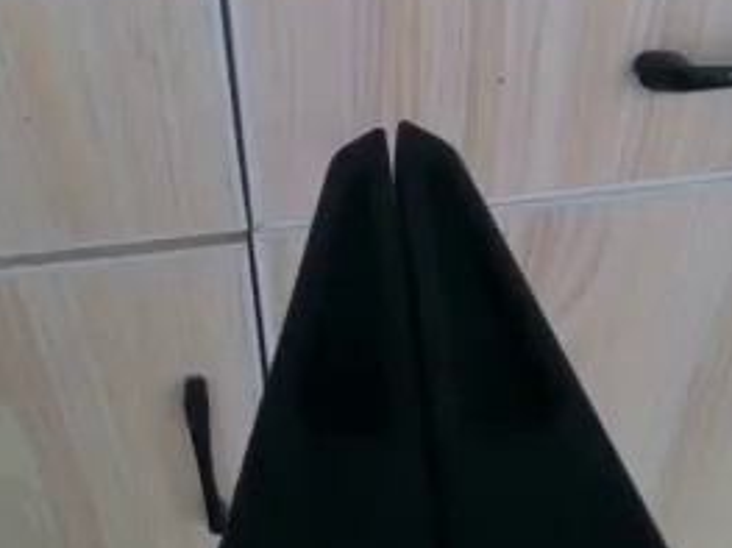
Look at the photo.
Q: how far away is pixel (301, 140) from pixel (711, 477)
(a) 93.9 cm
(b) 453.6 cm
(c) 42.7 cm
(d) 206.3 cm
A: (c) 42.7 cm
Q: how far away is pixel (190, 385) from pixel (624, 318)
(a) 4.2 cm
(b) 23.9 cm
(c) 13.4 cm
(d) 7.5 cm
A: (b) 23.9 cm
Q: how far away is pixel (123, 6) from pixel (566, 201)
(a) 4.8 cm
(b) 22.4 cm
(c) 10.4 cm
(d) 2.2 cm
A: (b) 22.4 cm
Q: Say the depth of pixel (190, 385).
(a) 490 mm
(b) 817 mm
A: (a) 490 mm
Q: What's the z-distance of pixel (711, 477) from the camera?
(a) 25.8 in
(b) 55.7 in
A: (a) 25.8 in
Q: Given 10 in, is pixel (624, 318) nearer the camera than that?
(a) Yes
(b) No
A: (b) No
